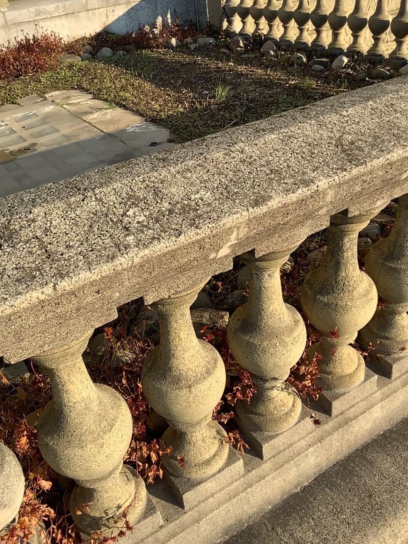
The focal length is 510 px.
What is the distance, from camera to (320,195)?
0.94 metres

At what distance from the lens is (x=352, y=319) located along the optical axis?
1.38 m

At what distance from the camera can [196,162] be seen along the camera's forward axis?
954 millimetres

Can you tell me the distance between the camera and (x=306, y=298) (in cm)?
142

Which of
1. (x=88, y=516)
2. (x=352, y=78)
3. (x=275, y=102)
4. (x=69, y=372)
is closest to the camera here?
(x=69, y=372)

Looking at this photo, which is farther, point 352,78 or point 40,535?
point 352,78

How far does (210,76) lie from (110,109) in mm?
1029

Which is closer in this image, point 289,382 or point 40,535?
point 40,535

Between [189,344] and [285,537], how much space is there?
707 millimetres

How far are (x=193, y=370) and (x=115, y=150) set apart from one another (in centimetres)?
256

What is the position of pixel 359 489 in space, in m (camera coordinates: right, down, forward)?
(0.47, 0.66, 1.55)

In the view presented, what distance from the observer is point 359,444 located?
5.37ft

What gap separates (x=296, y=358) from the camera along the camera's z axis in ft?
4.43

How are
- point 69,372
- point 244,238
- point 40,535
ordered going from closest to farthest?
1. point 244,238
2. point 69,372
3. point 40,535

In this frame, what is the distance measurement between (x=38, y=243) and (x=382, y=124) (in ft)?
2.42

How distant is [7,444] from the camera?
1.14 meters

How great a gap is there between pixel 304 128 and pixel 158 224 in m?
0.44

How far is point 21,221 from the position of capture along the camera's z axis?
0.82 m

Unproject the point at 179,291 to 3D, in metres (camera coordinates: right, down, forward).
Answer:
(-0.05, 0.04, 1.00)

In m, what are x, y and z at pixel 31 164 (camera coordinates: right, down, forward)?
(-1.11, -0.69, 3.24)

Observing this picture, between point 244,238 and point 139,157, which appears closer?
point 244,238

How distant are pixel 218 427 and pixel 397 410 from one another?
66cm

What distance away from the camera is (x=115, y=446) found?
108 centimetres
